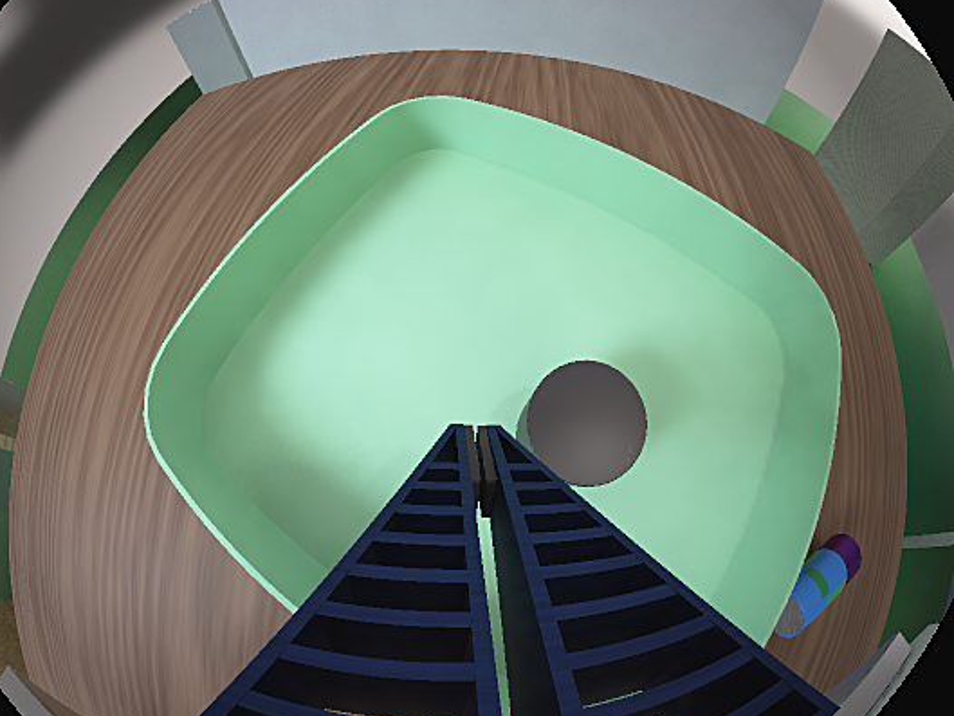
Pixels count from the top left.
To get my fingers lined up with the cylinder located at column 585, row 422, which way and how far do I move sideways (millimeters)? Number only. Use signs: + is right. +39
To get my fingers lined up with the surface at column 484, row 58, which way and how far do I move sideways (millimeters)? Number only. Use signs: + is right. +33
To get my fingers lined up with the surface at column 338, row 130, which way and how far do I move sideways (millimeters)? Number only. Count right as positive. -97
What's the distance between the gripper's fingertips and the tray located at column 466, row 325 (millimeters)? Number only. 79
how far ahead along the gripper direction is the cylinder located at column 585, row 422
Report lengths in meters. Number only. 0.015
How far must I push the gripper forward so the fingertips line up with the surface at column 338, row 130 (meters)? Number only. 0.203
